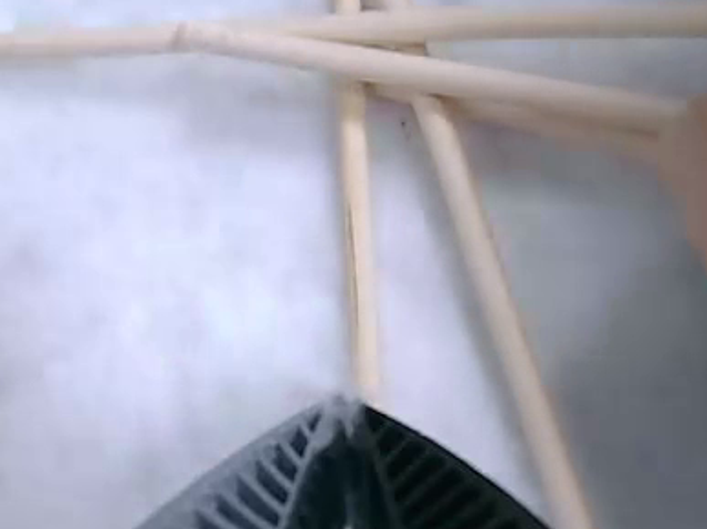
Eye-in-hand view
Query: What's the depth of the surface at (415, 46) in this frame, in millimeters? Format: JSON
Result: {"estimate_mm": 136}
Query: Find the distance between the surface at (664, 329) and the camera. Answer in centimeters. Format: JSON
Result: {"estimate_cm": 12.5}
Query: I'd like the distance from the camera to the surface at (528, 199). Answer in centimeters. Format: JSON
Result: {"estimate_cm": 12.9}
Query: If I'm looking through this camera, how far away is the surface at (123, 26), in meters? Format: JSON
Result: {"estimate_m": 0.143}
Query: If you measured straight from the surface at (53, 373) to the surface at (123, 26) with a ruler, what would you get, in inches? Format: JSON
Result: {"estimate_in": 2.4}
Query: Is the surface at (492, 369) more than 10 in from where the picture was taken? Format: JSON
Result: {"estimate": false}
